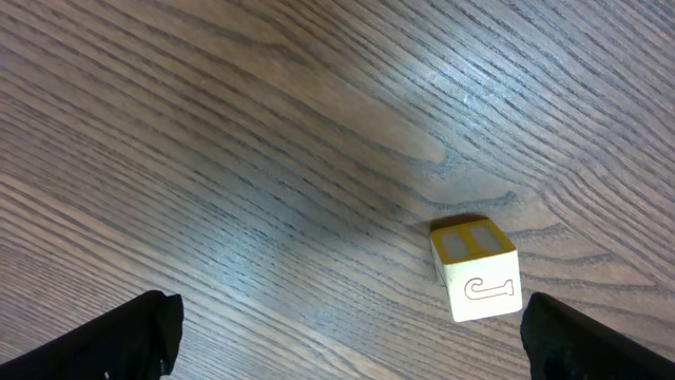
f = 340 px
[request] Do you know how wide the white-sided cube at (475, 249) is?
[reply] 1.2 inches, roughly.
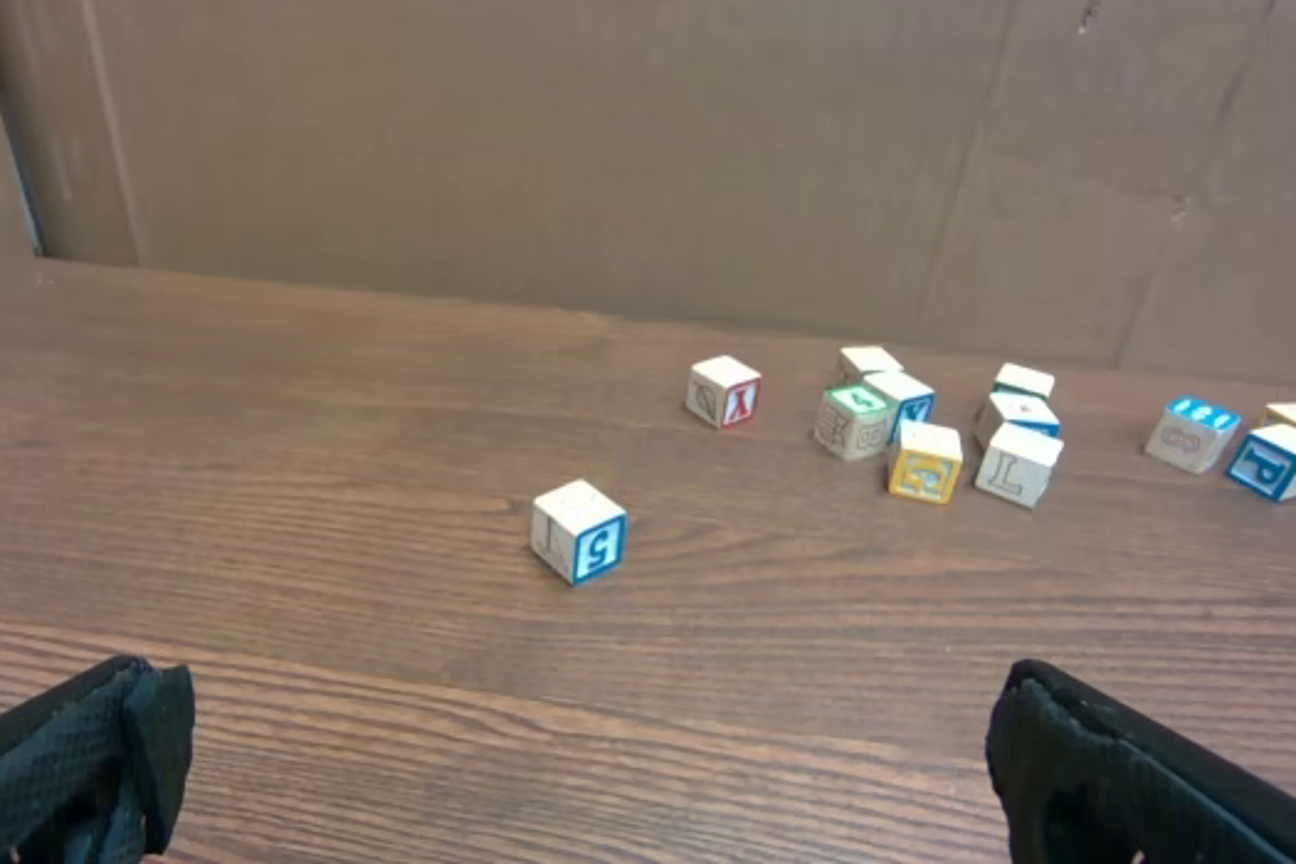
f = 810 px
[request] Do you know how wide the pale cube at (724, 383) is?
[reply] 1.6 inches, roughly.
